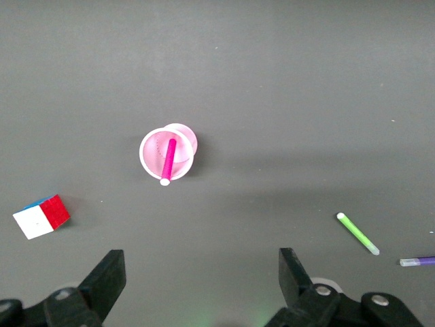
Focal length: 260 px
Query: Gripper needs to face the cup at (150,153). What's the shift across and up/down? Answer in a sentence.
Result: Pointing the fingers straight at the cup at (150,153) calls for a shift of 11.5 cm left and 5.8 cm up.
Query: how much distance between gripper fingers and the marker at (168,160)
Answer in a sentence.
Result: The gap between the jaw tips and the marker at (168,160) is about 30.8 cm.
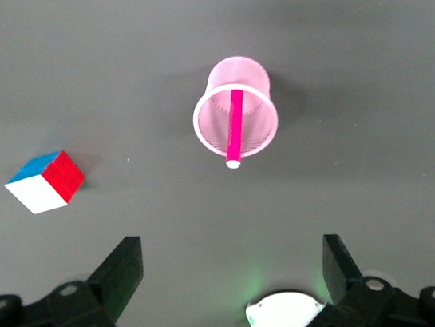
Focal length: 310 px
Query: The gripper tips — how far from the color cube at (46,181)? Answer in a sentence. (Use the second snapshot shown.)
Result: The Euclidean distance from the gripper fingertips to the color cube at (46,181) is 38.2 cm.
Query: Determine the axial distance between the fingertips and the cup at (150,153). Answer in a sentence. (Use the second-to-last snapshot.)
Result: Along the gripper's pointing direction, the cup at (150,153) lies ahead of the fingertips by 32.0 cm.
